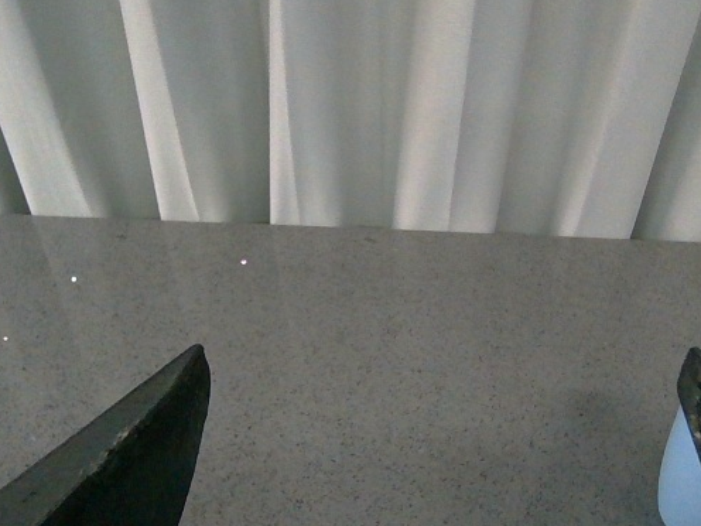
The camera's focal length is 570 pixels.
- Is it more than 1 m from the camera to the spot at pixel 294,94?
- no
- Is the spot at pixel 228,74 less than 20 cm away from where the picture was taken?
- no
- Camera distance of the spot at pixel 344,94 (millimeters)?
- Estimated at 591 mm.
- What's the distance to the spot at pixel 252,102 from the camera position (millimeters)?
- 628 mm.
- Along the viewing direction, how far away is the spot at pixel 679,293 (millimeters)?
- Close to 556 mm.
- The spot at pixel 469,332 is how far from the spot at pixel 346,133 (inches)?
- Approximately 10.2 in.
